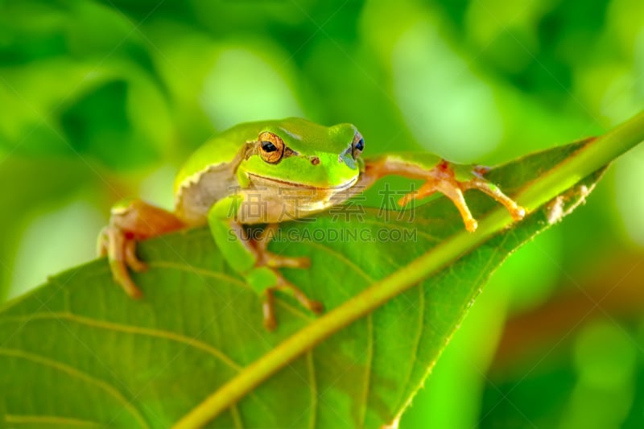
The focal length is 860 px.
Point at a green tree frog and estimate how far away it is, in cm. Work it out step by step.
Position in the image: (275, 185)
Endpoints: (101, 233), (481, 169)
Size in pixels = √((481 - 101)² + (233 - 169)²) = 385 px
Actual size ≈ 4.2 cm
Distance = focal length × actual size / size in pixels = 860 × 4.2 / 385 = 9.4 cm
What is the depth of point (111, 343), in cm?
8.6
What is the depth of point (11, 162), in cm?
12.4
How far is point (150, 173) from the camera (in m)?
0.13
